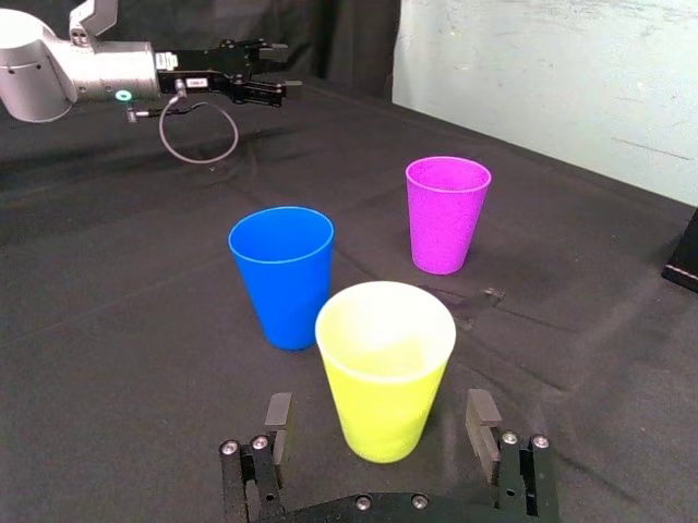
1. Tell me the distance from the viewpoint to the yellow-green cup at column 385, row 381. In inches, please. Number only.
6.7
2. What's the distance from my viewpoint to pixel column 500, row 373, in inches? Number only.
10.8
3. Could you estimate how far pixel column 154, row 347 is from the camera, in inches? Number only.
11.7
4. Not the pixel distance, the real one: how far is the yellow-green cup at column 385, row 381 from pixel column 600, row 202, in inches? Number only.
15.4
5. Could you figure out which of pixel column 634, row 296 and pixel column 147, row 175 is farther away?
pixel column 147, row 175
6. Who's farther from the camera here, pixel column 462, row 50 or pixel column 600, row 202?
pixel column 462, row 50
